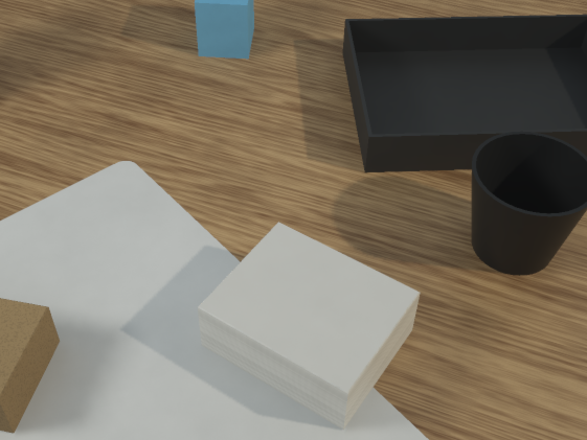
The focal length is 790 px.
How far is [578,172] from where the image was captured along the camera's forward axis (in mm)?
594

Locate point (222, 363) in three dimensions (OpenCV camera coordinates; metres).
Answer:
(-0.049, 0.099, 0.550)

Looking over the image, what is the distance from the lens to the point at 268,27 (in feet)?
2.77

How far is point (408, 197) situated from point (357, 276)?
0.14 metres

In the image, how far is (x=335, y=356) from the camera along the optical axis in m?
0.50

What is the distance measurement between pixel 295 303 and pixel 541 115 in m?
0.35

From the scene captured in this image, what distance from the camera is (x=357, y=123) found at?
2.373 feet

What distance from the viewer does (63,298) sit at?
0.59 meters

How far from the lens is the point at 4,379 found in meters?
0.49

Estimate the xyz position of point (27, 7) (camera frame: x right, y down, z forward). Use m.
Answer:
(-0.290, -0.232, 0.862)

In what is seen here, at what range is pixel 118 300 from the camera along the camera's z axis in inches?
23.09

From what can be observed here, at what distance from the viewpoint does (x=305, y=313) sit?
0.53m

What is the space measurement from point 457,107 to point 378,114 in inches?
3.04
